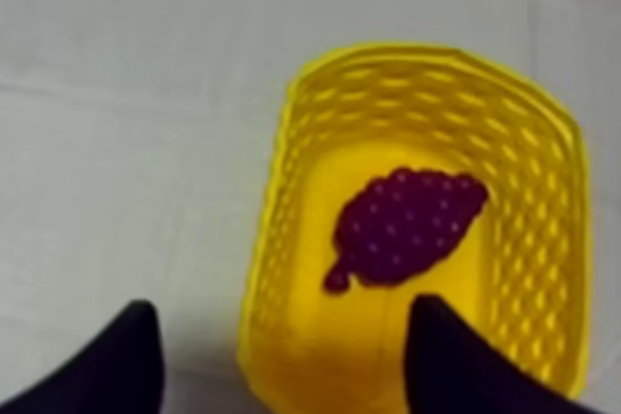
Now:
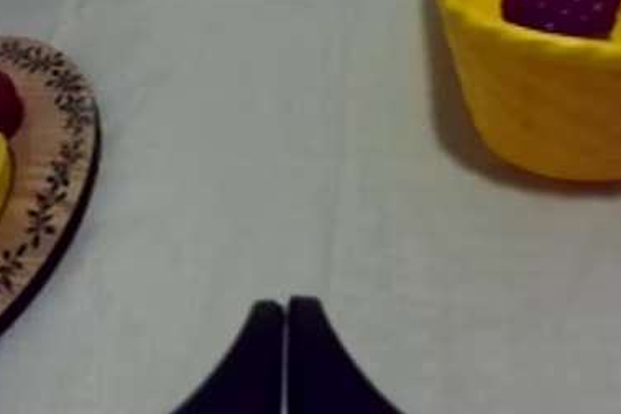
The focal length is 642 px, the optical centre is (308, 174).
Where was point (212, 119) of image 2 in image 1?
[45, 276]
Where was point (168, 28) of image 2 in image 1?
[19, 130]
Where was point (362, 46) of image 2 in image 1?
[199, 210]
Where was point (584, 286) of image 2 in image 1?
out of view
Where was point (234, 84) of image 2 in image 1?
[69, 234]
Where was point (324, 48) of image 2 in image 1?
[162, 204]
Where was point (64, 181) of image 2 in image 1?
out of view
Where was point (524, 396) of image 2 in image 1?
out of view
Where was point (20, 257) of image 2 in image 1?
out of view
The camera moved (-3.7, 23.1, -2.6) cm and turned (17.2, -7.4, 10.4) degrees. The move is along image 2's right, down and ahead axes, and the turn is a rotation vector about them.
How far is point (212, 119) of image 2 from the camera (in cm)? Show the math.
Match in image 1: (45, 276)
Lens distortion: too large to triangulate
Depth by eye ≈ 37.9 cm
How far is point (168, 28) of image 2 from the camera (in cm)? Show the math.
Match in image 1: (19, 130)
Lens distortion: too large to triangulate
Depth by eye ≈ 44.5 cm
